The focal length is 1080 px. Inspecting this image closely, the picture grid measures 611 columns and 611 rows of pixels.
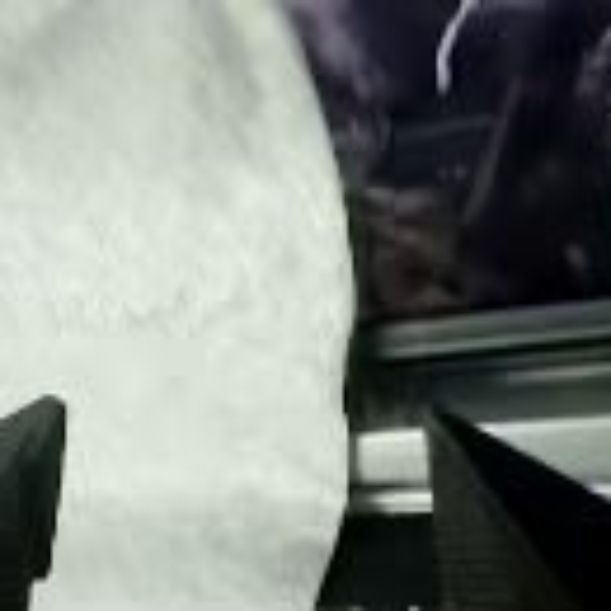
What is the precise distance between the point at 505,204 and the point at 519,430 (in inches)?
3.66

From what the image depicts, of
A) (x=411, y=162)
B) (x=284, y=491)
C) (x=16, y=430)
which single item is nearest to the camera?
(x=16, y=430)

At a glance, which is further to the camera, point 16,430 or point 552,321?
point 552,321

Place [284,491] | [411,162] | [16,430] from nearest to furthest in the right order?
[16,430]
[411,162]
[284,491]

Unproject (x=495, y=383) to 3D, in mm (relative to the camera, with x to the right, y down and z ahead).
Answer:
(56, 23, 327)

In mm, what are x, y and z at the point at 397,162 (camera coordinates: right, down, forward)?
(23, -36, 270)

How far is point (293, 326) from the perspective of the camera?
309mm

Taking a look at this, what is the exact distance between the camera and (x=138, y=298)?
312mm

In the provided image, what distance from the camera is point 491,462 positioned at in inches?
6.57

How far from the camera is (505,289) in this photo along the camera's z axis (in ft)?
0.977

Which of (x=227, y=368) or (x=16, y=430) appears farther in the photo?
(x=227, y=368)

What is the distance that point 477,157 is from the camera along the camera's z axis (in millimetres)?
266

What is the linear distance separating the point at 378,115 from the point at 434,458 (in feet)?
0.343

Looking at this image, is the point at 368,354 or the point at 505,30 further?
the point at 368,354

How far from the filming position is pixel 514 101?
0.825 feet

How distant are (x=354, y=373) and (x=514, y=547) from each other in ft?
0.625

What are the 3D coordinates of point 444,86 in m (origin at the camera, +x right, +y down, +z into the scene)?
(0.032, -0.050, 0.251)

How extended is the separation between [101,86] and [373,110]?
67mm

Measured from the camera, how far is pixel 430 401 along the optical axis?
1.114 feet

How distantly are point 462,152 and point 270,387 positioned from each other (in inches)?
4.09

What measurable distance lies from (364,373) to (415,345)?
22 mm

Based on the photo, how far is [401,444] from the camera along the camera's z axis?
0.355 m

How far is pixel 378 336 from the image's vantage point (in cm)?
32.1
